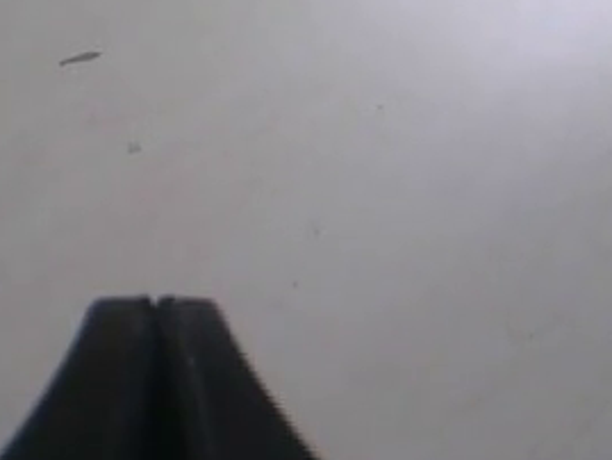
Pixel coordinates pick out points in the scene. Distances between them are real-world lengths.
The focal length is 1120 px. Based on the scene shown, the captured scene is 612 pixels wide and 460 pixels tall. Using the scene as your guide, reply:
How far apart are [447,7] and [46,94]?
0.160 meters

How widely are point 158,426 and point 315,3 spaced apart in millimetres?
298

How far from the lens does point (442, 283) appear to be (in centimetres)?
36.9

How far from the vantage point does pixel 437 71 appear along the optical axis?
0.398 meters

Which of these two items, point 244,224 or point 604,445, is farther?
point 604,445

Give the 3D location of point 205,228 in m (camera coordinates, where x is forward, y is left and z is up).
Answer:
(0.334, 0.029, 0.000)

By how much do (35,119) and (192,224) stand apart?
5.6cm

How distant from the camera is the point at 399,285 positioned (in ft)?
1.185

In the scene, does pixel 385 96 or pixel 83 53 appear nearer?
pixel 83 53

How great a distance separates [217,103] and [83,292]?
78 mm

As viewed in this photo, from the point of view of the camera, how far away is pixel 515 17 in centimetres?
42.5

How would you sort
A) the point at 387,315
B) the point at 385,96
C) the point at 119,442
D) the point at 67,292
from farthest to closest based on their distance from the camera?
the point at 385,96, the point at 387,315, the point at 67,292, the point at 119,442

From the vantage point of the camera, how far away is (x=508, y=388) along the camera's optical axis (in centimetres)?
36.9

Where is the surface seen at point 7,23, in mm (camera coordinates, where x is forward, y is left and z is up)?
(322, 88, 61)

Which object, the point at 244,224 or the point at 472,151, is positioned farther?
the point at 472,151

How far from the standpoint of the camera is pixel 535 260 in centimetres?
39.1

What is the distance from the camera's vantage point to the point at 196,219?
334mm

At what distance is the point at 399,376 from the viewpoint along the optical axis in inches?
13.81

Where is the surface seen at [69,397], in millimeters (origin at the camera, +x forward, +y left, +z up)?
(94, 20, -14)

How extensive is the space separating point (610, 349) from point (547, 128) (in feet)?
0.255

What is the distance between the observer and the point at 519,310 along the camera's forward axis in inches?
15.00

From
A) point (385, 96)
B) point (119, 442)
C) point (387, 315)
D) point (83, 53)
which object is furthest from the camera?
point (385, 96)

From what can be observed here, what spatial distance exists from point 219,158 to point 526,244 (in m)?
0.112
